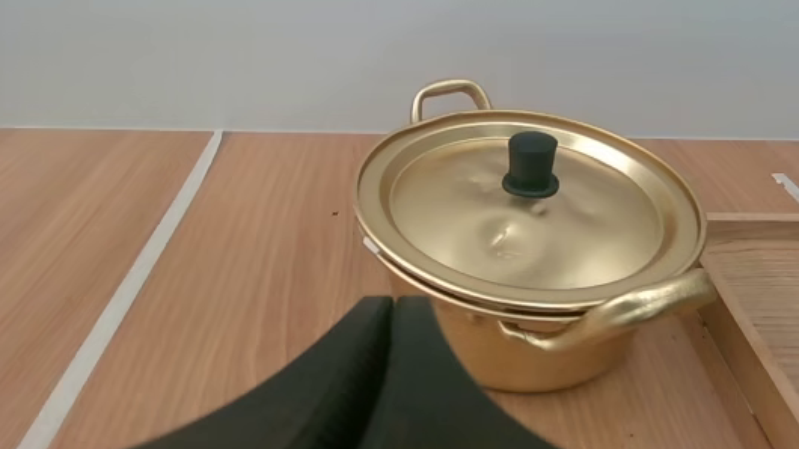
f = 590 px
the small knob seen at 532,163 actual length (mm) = 32
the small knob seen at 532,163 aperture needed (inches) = 0.8
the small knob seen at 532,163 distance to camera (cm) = 27.3
